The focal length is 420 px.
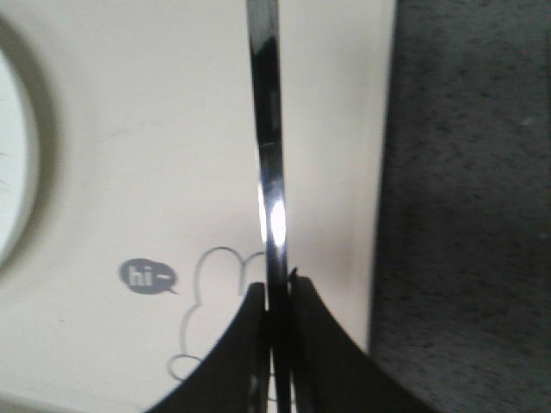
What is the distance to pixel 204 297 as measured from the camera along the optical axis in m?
0.216

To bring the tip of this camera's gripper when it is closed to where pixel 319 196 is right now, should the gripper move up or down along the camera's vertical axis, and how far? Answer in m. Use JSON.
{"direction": "up", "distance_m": 0.032}

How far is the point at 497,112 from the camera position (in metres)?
0.196

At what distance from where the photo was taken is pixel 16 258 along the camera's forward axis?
0.234 metres

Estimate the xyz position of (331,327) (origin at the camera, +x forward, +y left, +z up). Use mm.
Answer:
(87, -12, -27)

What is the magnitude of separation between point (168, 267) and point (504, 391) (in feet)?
0.553

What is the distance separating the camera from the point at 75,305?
228 mm

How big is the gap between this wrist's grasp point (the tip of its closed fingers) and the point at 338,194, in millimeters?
100

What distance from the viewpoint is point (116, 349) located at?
8.81 inches

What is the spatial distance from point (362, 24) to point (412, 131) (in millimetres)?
57

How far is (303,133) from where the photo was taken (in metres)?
0.210

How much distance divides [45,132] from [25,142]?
0.082 ft

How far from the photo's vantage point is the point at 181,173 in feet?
0.721

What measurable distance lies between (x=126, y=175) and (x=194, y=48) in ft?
0.247

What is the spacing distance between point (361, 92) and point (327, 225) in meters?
0.066

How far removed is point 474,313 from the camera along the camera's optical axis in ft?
0.642

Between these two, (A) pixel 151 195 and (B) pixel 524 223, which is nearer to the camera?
(B) pixel 524 223

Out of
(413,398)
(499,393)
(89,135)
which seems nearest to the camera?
(413,398)

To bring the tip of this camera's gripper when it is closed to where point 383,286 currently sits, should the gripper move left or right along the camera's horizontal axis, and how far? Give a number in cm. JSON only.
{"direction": "right", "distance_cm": 5.0}

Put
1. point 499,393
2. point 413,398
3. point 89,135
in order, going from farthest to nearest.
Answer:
1. point 89,135
2. point 499,393
3. point 413,398

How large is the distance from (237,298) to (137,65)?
0.432ft

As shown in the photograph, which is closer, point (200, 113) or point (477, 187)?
point (477, 187)

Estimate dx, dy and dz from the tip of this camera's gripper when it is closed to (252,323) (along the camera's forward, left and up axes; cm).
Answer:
(-2.7, 0.7, 0.5)

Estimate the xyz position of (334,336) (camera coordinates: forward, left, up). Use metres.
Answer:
(0.083, -0.012, -0.027)

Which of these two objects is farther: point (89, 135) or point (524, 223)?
point (89, 135)

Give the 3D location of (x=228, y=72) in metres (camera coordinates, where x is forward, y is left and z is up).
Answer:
(0.216, 0.022, 0.063)

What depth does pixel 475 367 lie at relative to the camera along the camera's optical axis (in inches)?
7.66
